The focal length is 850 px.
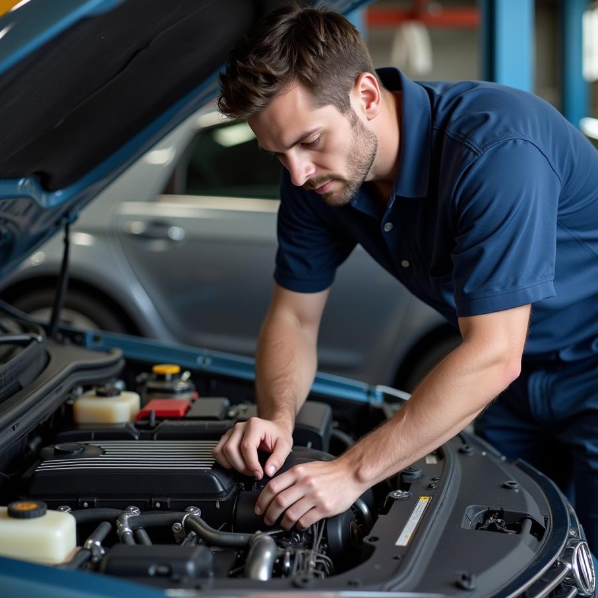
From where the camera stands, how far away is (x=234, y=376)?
2224 mm

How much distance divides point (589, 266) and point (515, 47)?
2408 mm

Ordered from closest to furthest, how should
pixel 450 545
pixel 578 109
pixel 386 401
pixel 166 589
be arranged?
1. pixel 166 589
2. pixel 450 545
3. pixel 386 401
4. pixel 578 109

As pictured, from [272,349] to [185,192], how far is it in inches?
78.6

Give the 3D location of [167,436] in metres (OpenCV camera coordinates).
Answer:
(-0.27, 0.28, 1.75)

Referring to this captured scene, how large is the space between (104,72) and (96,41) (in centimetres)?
21

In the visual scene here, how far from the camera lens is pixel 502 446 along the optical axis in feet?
6.67

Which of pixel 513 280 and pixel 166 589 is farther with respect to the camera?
pixel 513 280

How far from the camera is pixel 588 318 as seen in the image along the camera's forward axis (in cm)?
180

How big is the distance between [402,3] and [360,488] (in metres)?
15.0

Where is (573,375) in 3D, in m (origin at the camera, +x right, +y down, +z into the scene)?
(0.60, 0.17, 1.85)

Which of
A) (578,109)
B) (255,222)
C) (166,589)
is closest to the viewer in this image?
(166,589)

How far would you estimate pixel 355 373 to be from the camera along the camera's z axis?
3.59 metres

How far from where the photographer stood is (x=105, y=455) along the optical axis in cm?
157

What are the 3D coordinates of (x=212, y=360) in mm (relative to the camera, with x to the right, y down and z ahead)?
(-232, 166, 2289)

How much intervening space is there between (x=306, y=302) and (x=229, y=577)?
0.89m

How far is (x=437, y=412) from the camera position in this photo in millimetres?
1435

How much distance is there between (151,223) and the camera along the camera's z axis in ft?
12.3

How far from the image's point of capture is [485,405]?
148 cm

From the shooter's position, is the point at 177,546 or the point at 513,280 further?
the point at 513,280

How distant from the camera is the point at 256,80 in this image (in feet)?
4.99

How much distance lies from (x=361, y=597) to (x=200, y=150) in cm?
300

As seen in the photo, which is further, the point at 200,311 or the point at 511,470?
the point at 200,311
